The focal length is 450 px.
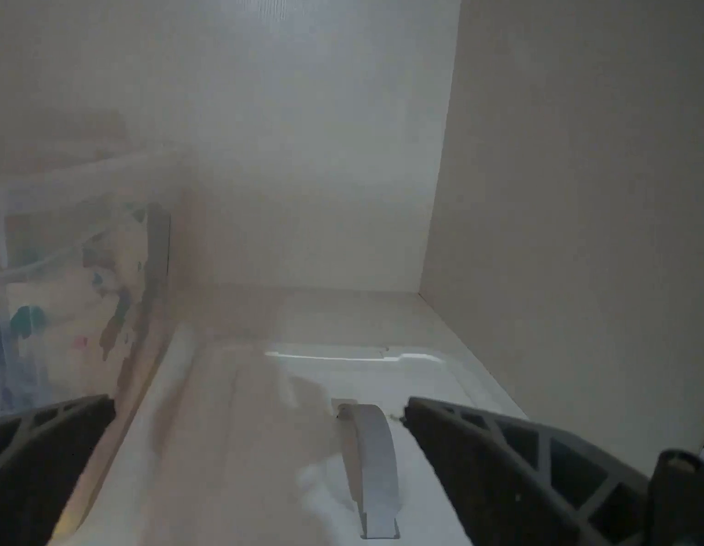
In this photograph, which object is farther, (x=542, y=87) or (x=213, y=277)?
(x=213, y=277)

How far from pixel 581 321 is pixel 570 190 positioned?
0.120m

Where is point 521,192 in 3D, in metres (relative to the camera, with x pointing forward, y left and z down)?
(0.507, -0.186, -0.088)

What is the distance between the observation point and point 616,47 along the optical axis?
1.184 ft

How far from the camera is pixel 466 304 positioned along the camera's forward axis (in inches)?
24.12

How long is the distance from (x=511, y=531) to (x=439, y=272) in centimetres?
64.1

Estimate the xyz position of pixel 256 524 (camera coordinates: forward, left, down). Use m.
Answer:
(0.273, 0.058, 0.163)

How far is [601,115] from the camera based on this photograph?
0.387 m

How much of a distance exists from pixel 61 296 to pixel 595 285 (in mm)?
400

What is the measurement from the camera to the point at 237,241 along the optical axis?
697 millimetres

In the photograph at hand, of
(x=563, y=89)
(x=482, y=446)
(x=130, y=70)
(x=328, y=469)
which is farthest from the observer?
(x=130, y=70)

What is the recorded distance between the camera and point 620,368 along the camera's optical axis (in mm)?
357

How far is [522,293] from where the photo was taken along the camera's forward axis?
0.497 m

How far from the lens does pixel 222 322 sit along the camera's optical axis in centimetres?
56.9

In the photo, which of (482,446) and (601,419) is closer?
(482,446)

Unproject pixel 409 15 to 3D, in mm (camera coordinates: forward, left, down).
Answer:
(635, -90, -369)

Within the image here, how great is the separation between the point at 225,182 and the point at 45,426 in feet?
2.066

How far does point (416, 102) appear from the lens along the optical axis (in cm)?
67.8

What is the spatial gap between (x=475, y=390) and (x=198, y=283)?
44.7 cm

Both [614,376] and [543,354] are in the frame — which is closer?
[614,376]

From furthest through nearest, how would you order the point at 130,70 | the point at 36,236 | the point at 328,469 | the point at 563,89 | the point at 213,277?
the point at 213,277, the point at 130,70, the point at 563,89, the point at 328,469, the point at 36,236

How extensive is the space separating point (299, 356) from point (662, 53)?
1.403ft

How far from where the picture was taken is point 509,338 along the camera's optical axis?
1.690ft
